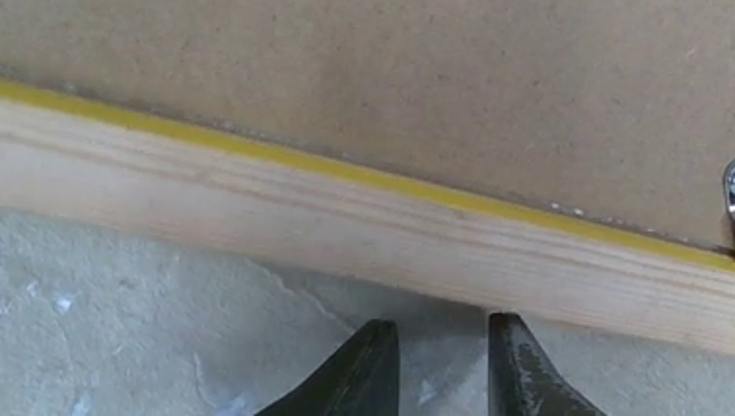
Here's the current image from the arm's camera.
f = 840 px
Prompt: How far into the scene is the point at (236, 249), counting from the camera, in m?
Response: Estimated at 0.135 m.

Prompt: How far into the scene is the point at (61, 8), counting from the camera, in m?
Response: Estimated at 0.123 m.

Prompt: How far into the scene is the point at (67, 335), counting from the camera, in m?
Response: Estimated at 0.146 m.

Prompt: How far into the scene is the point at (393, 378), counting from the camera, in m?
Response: Estimated at 0.136 m.

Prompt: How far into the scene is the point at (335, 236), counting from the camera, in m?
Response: Estimated at 0.135 m.

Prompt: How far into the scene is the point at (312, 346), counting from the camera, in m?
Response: Estimated at 0.151 m.

